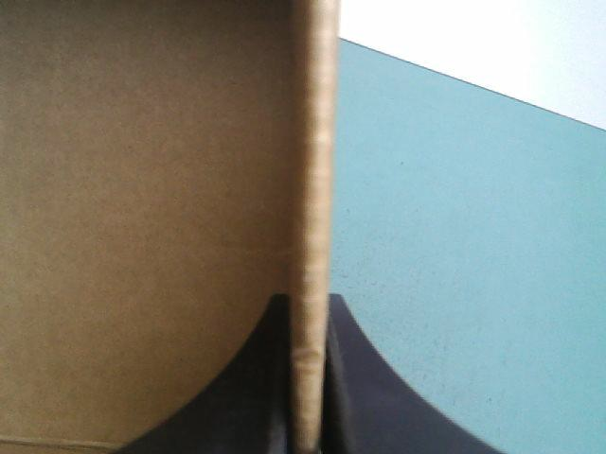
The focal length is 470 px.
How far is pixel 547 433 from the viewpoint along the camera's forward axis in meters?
0.434

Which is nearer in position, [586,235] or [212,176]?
[212,176]

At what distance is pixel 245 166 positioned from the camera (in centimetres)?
15.0

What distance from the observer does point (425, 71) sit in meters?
0.569

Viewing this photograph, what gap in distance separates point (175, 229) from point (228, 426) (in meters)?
0.096

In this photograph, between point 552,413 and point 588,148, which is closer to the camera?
point 552,413

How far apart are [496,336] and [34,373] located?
417 millimetres

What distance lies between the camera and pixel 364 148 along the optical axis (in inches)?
20.23

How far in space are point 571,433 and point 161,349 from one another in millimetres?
440

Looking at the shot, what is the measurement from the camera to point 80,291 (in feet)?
0.513

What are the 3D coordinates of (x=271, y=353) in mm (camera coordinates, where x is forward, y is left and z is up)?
(89, 6, -28)

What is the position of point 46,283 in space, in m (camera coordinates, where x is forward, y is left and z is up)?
(0.156, 0.084, -0.026)

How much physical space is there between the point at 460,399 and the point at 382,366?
1.310 ft

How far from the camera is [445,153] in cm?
53.0

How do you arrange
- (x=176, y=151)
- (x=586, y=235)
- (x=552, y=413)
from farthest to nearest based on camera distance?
(x=586, y=235) → (x=552, y=413) → (x=176, y=151)

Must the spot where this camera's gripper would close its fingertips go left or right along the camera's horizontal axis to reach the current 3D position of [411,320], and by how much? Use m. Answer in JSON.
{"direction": "right", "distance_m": 0.104}

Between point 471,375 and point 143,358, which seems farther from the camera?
point 471,375

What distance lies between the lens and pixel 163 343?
0.519ft

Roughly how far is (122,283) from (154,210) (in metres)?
0.027

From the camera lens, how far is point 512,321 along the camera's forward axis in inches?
18.48

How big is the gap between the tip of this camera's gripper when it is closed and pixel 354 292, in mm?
338

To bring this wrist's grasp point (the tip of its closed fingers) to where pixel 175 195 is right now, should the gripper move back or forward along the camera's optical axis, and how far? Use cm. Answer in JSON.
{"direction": "forward", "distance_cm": 2.9}

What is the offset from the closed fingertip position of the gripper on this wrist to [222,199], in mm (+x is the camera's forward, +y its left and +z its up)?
(29, 27, 34)

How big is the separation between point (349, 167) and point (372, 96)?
98 mm

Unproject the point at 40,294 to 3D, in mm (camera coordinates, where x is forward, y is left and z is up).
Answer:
(157, 87, -30)

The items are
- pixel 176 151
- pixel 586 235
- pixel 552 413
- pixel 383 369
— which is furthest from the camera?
pixel 586 235

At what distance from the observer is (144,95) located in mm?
148
